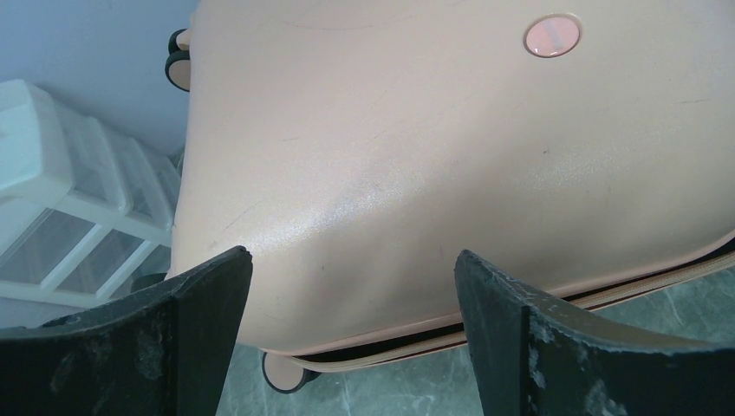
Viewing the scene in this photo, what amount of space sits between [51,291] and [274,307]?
40.5 centimetres

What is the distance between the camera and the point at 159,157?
661 mm

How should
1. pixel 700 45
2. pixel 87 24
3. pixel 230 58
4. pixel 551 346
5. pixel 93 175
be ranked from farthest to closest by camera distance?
pixel 87 24
pixel 93 175
pixel 230 58
pixel 700 45
pixel 551 346

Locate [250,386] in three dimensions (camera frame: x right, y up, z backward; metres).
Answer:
(-0.140, -0.213, -0.448)

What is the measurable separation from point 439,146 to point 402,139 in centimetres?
2.2

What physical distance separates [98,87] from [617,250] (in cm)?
68.0

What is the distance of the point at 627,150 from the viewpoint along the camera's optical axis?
0.568 ft

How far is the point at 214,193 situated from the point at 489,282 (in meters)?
0.198

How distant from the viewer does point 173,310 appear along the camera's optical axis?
0.090 meters

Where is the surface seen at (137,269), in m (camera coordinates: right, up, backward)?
(-0.321, -0.084, -0.520)

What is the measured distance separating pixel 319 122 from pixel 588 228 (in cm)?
16.1

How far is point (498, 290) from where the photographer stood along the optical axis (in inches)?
3.93

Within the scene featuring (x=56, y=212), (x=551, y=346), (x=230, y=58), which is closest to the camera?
(x=551, y=346)

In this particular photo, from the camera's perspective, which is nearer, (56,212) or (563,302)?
(563,302)

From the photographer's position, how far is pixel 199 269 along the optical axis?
0.374ft

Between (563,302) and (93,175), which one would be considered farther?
(93,175)

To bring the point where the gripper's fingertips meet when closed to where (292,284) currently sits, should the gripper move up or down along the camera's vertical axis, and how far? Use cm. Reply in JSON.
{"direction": "down", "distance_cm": 2.6}

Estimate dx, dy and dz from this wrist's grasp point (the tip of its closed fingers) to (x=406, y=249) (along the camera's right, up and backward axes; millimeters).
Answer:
(28, -4, -55)

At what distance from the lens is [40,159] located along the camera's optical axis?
1.264 ft

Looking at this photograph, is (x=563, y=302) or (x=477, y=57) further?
(x=477, y=57)

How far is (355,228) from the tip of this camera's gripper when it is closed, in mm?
56

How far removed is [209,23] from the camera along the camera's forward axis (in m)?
0.335

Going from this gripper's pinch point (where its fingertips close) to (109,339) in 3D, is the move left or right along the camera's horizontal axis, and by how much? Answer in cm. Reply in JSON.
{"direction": "left", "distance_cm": 4.1}

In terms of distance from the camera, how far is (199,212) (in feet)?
0.811

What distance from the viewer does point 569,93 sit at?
0.183m

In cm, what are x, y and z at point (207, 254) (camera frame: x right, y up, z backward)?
(-10.0, -2.8, -23.4)

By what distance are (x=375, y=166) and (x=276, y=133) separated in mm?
79
